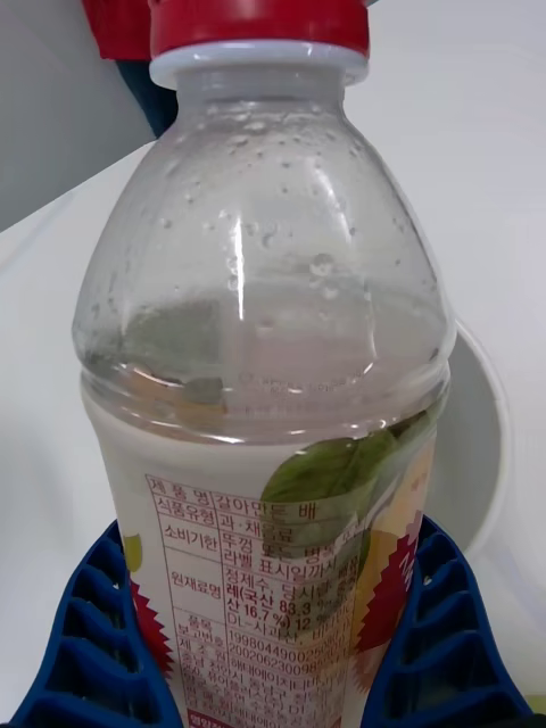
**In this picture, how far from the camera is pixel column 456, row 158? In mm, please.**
578 millimeters.

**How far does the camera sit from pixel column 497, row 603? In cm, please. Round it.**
41 centimeters.

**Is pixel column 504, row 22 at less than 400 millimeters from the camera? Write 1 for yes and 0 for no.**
0

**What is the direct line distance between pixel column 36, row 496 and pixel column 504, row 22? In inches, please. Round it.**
36 inches.

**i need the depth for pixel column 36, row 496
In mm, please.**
499 millimeters.

